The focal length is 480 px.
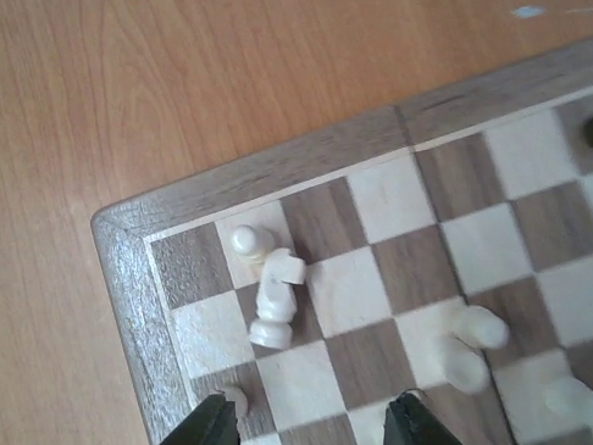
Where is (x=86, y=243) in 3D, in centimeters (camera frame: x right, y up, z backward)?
(-10.4, -1.0, -23.6)

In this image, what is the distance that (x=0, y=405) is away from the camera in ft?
0.761

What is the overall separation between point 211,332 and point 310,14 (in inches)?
6.21

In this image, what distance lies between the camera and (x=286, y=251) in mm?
187

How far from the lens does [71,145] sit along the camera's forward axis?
9.60 inches

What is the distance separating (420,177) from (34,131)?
0.634 ft

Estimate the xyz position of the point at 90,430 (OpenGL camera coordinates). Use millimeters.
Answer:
(-99, -100, -225)

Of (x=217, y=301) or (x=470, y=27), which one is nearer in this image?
(x=217, y=301)

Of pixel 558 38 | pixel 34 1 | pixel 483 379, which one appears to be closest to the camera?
pixel 483 379

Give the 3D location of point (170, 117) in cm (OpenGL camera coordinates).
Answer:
(-6.2, 5.1, -23.9)

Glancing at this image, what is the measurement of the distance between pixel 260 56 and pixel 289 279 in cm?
11.7

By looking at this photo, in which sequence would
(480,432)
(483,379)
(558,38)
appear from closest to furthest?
1. (483,379)
2. (480,432)
3. (558,38)

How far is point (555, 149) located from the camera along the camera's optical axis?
19.0cm

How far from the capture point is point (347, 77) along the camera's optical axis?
9.08 inches

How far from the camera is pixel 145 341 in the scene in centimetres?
20.2

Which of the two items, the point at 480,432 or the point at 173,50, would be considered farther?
the point at 173,50

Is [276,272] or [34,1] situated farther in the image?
[34,1]

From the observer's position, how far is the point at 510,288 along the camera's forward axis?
0.185 m

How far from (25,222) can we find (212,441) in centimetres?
21.6

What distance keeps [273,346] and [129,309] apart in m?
0.069

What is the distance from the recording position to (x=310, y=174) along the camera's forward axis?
0.201 metres

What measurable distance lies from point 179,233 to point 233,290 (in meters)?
0.034

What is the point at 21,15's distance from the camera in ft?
0.841
